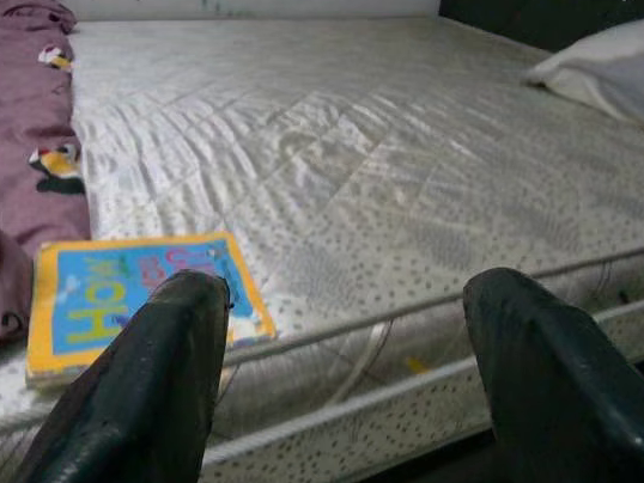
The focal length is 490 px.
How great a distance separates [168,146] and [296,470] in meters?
0.47

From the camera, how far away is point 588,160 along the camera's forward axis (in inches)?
30.00

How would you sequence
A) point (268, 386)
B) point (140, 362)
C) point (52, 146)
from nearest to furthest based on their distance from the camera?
point (140, 362), point (268, 386), point (52, 146)

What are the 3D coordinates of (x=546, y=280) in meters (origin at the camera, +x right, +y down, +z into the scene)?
(0.228, 0.040, 0.497)

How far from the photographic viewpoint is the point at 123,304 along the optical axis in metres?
0.40

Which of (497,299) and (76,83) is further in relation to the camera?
(76,83)

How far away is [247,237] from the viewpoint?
51.8 centimetres

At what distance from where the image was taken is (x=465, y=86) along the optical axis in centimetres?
104.9

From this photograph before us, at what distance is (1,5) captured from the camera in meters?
1.06

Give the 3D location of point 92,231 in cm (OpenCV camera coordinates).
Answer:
(-24.3, -1.1, 50.8)

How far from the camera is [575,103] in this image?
3.338 ft

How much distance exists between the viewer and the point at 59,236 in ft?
1.52

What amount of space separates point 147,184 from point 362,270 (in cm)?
29.6

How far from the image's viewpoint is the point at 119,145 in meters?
0.68

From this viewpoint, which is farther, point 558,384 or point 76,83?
point 76,83

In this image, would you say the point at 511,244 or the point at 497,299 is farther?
the point at 511,244

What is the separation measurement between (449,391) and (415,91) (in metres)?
0.68

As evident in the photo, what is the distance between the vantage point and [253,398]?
1.234 feet

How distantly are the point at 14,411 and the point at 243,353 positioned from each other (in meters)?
0.16

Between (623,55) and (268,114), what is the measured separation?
689 mm

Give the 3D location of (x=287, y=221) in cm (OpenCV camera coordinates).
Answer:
(-3.9, -2.2, 54.8)

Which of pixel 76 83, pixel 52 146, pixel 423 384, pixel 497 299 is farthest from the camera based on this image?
pixel 76 83
